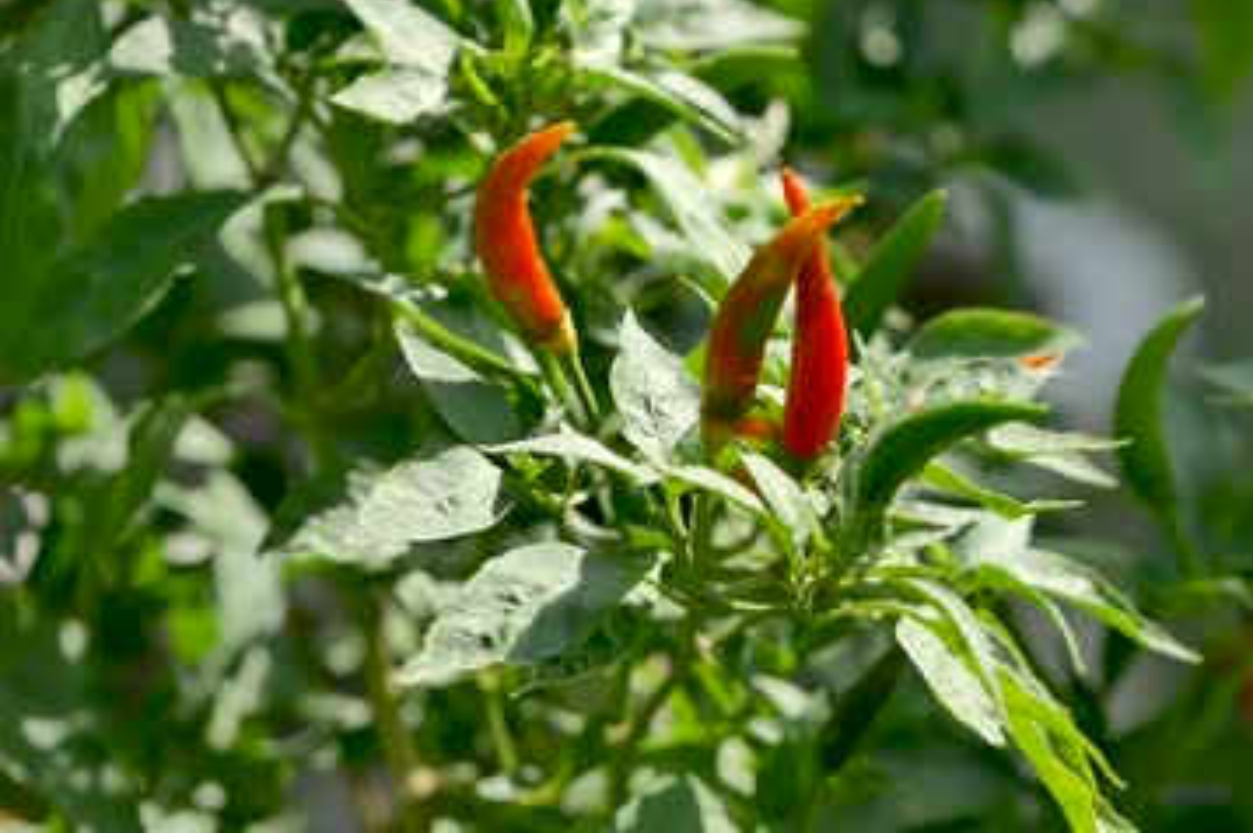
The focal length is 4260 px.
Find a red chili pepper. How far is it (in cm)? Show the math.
Pixel: (813, 348)
Endpoints: (789, 169), (817, 456)
Size in pixels = sqrt((817 - 789)^2 + (456 - 169)^2) = 288 px
Real size: about 5.2 cm
Depth = focal length * real size / size in pixels = 4260 * 5.2 / 288 = 76.9 cm
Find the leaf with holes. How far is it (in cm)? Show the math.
Pixel: (523, 610)
Endpoints: (400, 670), (649, 558)
Size in pixels = sqrt((649 - 400)^2 + (670 - 558)^2) = 273 px
Real size: about 4.8 cm
Depth = focal length * real size / size in pixels = 4260 * 4.8 / 273 = 74.9 cm
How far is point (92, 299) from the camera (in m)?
0.870
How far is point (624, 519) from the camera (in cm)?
86.3
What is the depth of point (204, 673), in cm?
102.8
